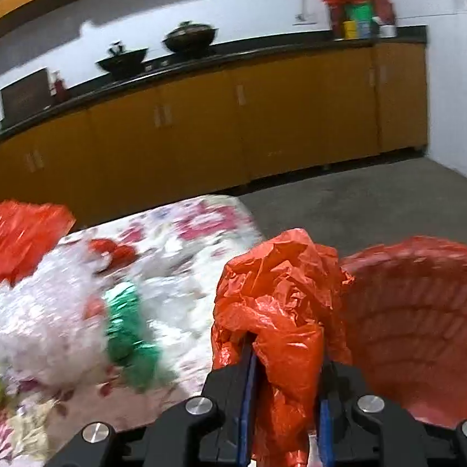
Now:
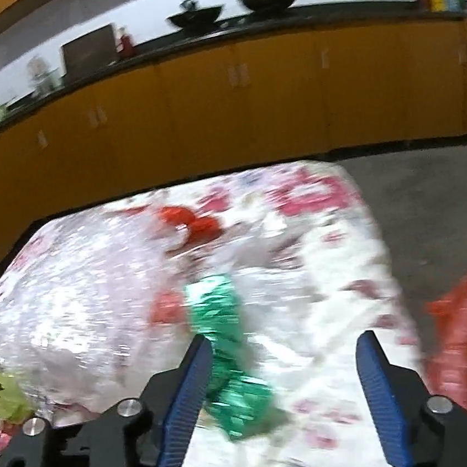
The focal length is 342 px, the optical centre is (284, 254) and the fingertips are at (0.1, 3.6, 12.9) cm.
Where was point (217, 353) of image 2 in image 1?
[123, 330]
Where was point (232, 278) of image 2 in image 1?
[138, 284]
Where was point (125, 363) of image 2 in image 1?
[66, 343]
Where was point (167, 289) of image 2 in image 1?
[96, 295]
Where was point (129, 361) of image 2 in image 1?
[68, 342]
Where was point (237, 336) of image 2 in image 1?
[138, 320]
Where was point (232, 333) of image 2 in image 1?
[134, 318]
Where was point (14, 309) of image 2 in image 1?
out of view
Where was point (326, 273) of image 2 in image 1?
[209, 278]
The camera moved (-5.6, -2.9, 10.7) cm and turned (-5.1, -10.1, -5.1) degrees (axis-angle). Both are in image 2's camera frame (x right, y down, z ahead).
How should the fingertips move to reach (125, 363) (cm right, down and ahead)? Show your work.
In image 1: (66, 343)
Lens distortion: noticeable, but triangulation still works here
Corrected for the turn = (66, 343) rotated by (5.1, 10.1, 5.1) degrees = (141, 290)
Shift in y = 290 - 363 = -73 px
Pixels from centre = 290 - 254 = 36 px
Depth = (focal length * move down - pixels from centre * move ahead) / shift = (342 * (-2.9) - 36 * 10.7) / (-73) = (-991.8 - 385.2) / (-73) = -1377 / (-73) = 18.9 cm
Right of the camera ≈ -9.9 cm
Down from the camera ≈ 6.8 cm
From the fingertips = (right, down, depth) - fingertips = (-9.9, 6.8, 18.9) - (0.1, 3.6, 12.9) = (-10.0, 3.2, 6.0) cm
Would the fingertips close on that exact spot? no
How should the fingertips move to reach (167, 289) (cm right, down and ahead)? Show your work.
In image 1: (96, 295)
Lens distortion: too large to triangulate
Depth ≈ 24.6 cm
Right of the camera ≈ -8.9 cm
Down from the camera ≈ 2.6 cm
From the fingertips = (right, down, depth) - fingertips = (-8.9, 2.6, 24.6) - (0.1, 3.6, 12.9) = (-9.0, -1.0, 11.7) cm
Would the fingertips close on that exact spot? no
